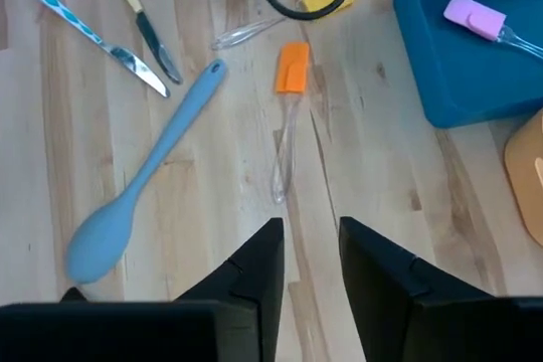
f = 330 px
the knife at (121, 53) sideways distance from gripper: Left: 7.9 inches.
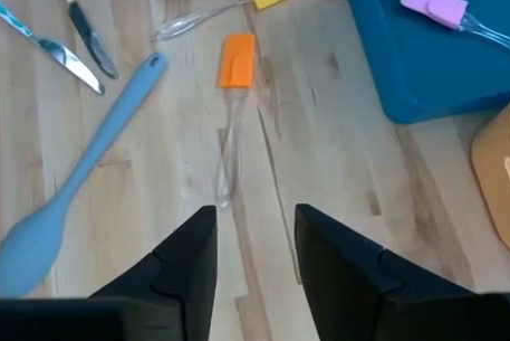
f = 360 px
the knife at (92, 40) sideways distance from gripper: Left: 6.1 inches.
